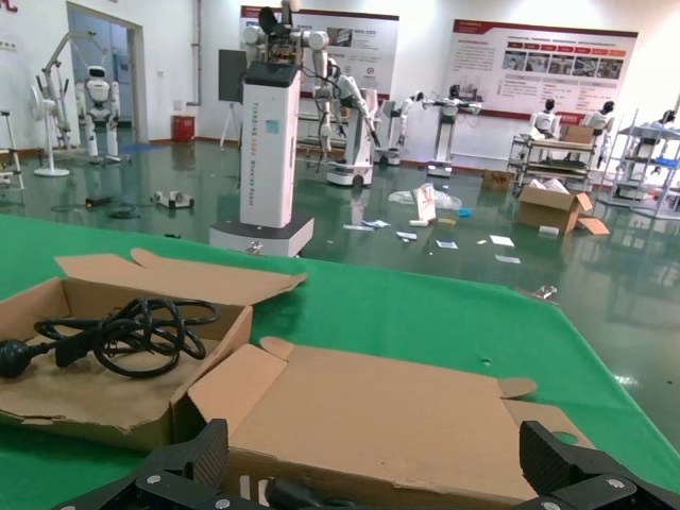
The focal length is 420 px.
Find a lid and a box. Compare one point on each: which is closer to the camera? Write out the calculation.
Lid: at (135, 276), depth ≈ 58.0 cm
Box: at (86, 401), depth ≈ 38.5 cm
Comparison: 38.5 < 58.0
Closer to the camera: box
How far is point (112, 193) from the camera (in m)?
4.195
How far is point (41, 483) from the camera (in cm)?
30.3
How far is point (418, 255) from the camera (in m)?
3.317
